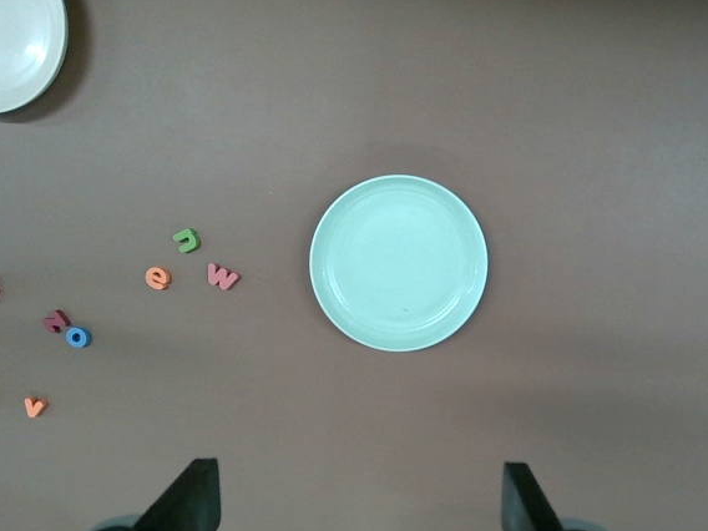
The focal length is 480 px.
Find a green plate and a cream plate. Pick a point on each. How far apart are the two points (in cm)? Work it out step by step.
Green plate: pixel (397, 261), depth ≈ 56.0 cm
Cream plate: pixel (20, 47), depth ≈ 52.5 cm
Gap in the image plane ≈ 47.3 cm
Depth gap = 56.0 - 52.5 = 3.5 cm
Distance = sqrt(gap in the image plane^2 + depth gap^2) = sqrt(47.3^2 + 3.5^2) = 47.4 cm
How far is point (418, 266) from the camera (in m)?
0.560
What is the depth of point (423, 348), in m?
0.581
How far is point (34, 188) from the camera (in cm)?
56.0
